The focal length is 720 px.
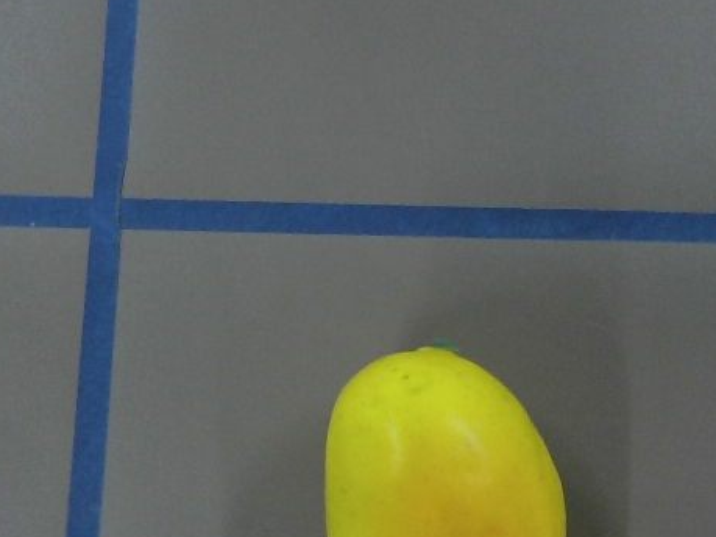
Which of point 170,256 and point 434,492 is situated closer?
point 434,492

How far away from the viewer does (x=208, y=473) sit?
0.220m

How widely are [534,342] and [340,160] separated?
0.083 metres

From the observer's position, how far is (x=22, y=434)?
8.68 inches

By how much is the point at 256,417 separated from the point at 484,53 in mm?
136

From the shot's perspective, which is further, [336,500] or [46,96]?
[46,96]

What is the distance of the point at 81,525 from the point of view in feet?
0.713

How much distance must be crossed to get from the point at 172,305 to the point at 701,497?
172mm

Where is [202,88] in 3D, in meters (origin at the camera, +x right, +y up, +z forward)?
(-0.050, 0.058, 0.233)

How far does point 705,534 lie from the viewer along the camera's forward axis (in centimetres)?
21.9

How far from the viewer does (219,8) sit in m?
0.235

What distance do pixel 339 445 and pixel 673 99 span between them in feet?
0.510

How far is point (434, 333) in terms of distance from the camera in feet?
0.738

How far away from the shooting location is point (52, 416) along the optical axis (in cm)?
22.1

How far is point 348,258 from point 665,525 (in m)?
0.126

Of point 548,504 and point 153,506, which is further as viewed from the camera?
point 153,506

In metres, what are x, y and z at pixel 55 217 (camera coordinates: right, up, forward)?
(-0.095, 0.016, 0.227)

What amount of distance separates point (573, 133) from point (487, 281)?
56mm

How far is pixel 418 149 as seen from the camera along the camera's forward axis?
231 millimetres

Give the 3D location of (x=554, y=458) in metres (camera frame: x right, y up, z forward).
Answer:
(0.060, -0.058, 0.221)

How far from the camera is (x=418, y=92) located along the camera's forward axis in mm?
233
